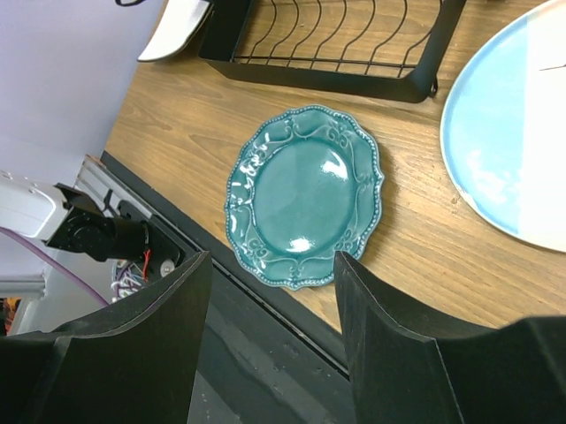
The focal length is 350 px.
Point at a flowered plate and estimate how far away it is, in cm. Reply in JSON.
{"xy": [303, 199], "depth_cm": 39.2}
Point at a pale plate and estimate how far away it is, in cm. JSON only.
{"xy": [504, 121], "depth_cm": 29.1}
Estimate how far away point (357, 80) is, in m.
0.315
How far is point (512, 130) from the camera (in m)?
0.287
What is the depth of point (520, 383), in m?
0.036
